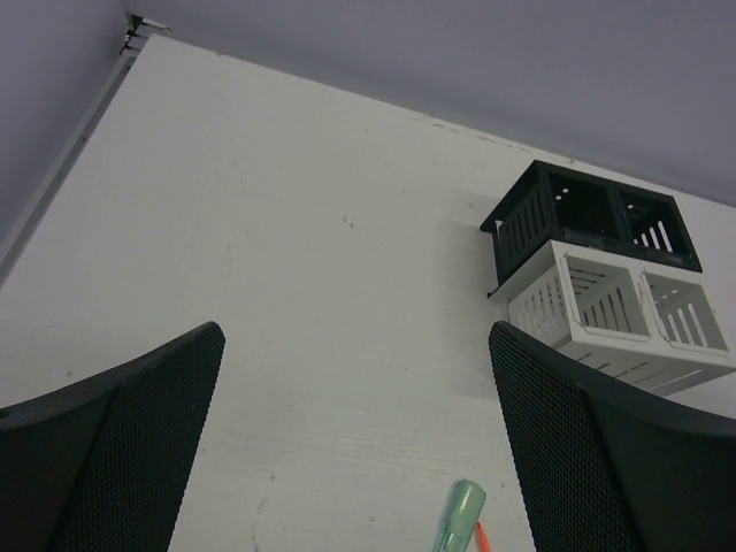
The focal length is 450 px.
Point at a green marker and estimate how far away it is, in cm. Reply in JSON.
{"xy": [468, 497], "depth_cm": 40.4}
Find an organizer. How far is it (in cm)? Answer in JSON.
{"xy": [576, 206], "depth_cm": 52.3}
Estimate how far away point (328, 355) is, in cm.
44.7
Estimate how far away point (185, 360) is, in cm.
12.3
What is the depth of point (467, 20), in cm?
59.6
